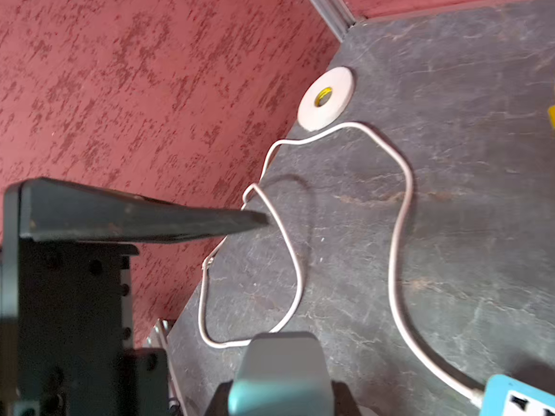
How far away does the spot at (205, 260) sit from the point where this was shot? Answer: 0.674 meters
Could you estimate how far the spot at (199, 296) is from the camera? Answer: 0.636 meters
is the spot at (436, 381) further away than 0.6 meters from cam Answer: no
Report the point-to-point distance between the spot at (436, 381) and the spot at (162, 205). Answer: 0.299 meters
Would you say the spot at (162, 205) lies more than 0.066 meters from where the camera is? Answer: yes
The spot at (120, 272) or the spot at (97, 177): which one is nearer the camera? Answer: the spot at (120, 272)
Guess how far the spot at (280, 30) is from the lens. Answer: 0.655 meters
